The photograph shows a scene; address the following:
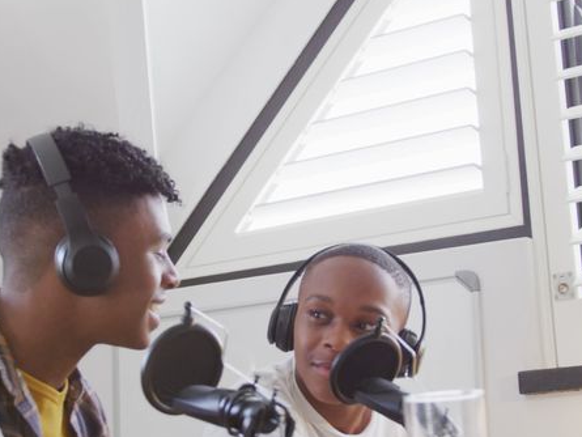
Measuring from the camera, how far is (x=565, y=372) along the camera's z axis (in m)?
2.46

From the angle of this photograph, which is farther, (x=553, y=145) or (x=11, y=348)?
(x=553, y=145)

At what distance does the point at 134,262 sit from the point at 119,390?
164cm

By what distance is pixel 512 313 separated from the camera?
103 inches

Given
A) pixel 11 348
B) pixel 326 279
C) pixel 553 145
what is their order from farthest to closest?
pixel 553 145 > pixel 326 279 > pixel 11 348

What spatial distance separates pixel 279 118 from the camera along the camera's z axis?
3110mm

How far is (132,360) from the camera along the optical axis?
303 centimetres

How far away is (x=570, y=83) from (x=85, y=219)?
69.5 inches

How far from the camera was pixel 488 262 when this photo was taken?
266 cm

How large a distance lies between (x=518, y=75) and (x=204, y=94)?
0.89 m

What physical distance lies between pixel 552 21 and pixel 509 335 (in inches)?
29.3

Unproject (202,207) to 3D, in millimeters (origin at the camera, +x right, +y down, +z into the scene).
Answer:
(-241, -30, 3185)

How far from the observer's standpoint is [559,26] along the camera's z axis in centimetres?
280

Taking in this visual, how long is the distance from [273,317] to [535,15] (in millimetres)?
1200

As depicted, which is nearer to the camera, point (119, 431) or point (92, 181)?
point (92, 181)

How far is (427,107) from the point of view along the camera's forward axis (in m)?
2.90

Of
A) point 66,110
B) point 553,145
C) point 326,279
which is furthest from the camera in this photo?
point 66,110

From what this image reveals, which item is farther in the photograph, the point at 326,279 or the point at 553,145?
the point at 553,145

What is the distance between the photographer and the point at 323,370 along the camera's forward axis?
1840 millimetres

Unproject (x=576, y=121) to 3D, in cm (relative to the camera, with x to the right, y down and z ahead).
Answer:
(67, -23, 281)

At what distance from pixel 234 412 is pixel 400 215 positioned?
6.21 feet

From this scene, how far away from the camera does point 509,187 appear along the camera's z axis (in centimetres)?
273

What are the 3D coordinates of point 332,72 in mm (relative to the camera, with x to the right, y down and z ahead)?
(108, -377, 3051)
